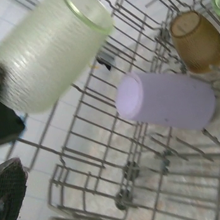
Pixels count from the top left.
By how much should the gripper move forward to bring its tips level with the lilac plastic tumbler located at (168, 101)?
~20.3 cm
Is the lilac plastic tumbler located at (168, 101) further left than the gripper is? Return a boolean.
False
